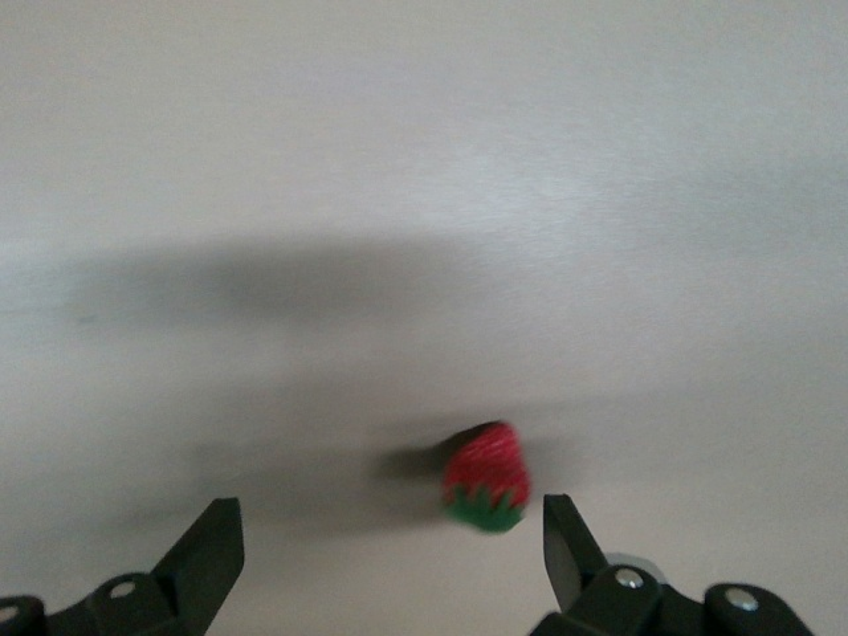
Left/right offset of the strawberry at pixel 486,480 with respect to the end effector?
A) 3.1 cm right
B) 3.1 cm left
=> A
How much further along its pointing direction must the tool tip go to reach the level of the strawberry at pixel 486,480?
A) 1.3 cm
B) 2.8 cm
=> A
